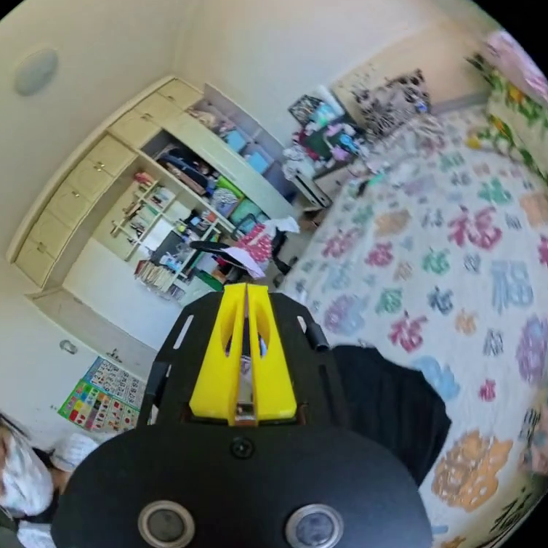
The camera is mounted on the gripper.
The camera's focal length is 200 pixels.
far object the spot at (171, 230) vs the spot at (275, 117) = spot at (171, 230)
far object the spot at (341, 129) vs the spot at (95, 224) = spot at (95, 224)
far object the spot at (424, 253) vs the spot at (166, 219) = spot at (166, 219)
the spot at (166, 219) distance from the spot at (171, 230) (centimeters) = 19
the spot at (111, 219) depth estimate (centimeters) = 211
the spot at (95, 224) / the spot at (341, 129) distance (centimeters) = 294
